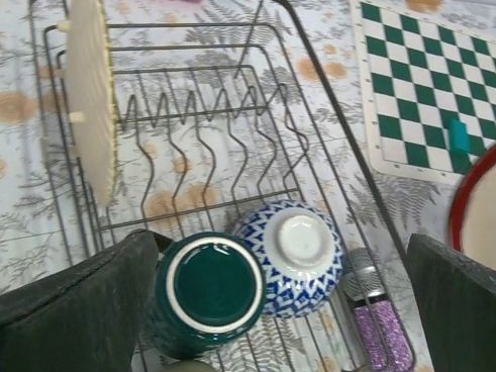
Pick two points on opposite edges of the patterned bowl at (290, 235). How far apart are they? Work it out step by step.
True span ≈ 10.7 cm
Opposite edges: (273, 201), (315, 309)
Span in pixels = √((315 − 273)² + (309 − 201)²) = 116 px
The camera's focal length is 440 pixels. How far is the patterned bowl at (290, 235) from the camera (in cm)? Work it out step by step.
Depth = focal length × true span / span in pixels = 440 × 10.7 / 116 = 40.6 cm
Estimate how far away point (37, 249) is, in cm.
38.0
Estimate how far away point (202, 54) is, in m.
0.54
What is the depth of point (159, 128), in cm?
47.4
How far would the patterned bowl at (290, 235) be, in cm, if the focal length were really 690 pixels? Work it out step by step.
Depth = focal length × true span / span in pixels = 690 × 10.7 / 116 = 63.6 cm
